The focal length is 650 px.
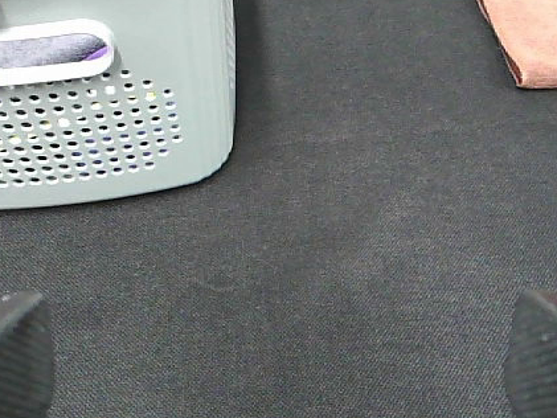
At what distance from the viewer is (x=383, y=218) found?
1.373 feet

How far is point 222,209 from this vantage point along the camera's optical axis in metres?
0.42

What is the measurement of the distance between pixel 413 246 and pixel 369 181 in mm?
56

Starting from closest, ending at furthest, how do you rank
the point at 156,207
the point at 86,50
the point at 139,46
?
the point at 139,46, the point at 86,50, the point at 156,207

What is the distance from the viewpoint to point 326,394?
0.35 metres

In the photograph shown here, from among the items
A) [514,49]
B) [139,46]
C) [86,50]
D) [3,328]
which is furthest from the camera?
[514,49]

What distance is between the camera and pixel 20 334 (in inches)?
3.98

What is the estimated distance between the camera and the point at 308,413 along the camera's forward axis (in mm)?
350

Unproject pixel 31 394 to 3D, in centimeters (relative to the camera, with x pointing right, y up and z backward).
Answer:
(-3.9, -2.9, -10.6)

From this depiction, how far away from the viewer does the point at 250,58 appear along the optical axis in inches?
20.17

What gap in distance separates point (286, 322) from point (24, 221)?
183 mm

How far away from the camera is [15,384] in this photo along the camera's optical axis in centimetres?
10.0

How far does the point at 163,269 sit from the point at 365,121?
0.592 feet

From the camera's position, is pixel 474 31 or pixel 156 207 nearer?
pixel 156 207

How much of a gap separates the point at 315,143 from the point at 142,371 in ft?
0.63

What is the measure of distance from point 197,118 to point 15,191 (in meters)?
0.12

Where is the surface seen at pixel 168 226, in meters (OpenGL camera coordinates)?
(-0.070, -0.011, -0.418)

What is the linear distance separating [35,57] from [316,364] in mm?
235

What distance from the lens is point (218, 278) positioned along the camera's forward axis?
396 mm

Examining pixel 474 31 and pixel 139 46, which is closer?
pixel 139 46

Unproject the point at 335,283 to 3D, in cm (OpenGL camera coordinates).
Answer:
(3.4, -4.4, -39.2)

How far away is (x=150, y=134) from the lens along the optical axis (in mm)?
381

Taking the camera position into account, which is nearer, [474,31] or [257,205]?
[257,205]
